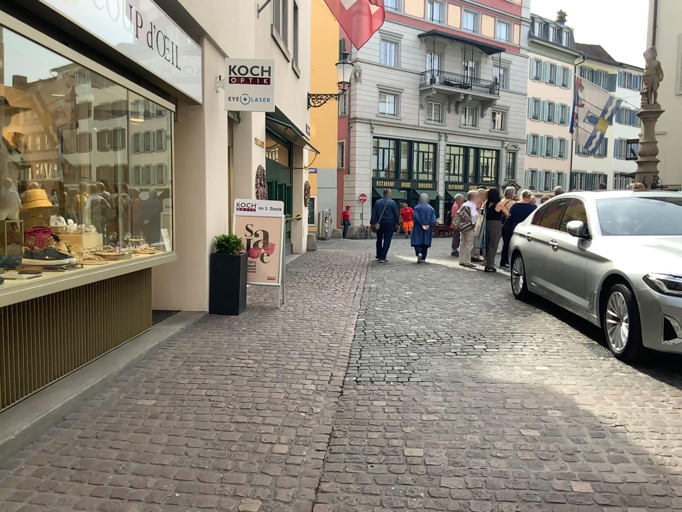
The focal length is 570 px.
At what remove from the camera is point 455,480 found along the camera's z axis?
274 cm

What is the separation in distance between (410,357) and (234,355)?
1.51m

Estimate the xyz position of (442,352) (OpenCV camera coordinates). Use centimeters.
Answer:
(94, 84, 496)

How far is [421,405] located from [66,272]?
95.9 inches

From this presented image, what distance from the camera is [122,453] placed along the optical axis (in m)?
2.99

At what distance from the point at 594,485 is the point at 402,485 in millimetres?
885

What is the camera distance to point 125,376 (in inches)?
166

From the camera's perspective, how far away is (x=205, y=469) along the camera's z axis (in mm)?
2848

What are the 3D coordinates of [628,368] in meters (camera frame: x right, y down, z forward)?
(2.29, 0.87, 4.42)

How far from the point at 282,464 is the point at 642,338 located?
3.02m

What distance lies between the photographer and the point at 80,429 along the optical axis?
3.28 meters

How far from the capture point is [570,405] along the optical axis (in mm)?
3637

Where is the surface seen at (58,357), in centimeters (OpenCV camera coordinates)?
(-184, 67, 377)

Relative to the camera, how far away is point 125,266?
166 inches

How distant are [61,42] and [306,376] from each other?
2.85 metres

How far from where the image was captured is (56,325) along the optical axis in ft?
12.1

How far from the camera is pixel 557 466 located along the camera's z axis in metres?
2.82
